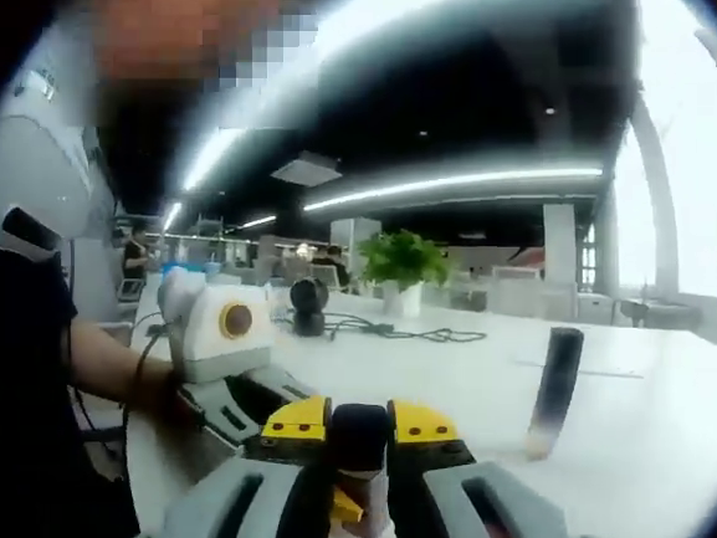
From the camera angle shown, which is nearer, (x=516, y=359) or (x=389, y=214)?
(x=516, y=359)

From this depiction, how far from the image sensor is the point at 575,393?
0.243 m

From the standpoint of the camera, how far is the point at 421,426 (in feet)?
0.260

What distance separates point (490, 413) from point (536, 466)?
0.110 m

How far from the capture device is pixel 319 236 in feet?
15.608

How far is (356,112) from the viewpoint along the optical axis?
258.7cm

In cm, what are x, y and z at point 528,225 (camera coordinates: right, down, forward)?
(318.7, -83.9, 416.8)

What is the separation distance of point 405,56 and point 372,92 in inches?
23.82

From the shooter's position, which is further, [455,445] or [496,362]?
[496,362]

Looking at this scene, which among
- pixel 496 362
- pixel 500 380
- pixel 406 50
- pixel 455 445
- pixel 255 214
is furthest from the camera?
pixel 255 214

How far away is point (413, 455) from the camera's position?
0.064 metres

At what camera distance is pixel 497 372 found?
0.369m

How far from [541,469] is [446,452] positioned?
6.96 inches

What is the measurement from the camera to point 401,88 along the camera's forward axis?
2.141 metres

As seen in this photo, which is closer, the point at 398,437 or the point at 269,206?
the point at 398,437

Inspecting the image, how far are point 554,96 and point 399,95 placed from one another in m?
1.646

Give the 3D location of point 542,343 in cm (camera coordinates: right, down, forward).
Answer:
(45.0, 18.2, 51.3)

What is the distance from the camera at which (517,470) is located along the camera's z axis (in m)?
0.137

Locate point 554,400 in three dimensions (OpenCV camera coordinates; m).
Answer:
(0.160, 0.108, 0.151)

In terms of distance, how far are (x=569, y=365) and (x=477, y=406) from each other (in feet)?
0.484

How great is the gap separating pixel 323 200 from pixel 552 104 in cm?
388.4

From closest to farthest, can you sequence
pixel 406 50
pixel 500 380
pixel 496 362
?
pixel 500 380, pixel 496 362, pixel 406 50

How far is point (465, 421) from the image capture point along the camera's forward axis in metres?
0.232
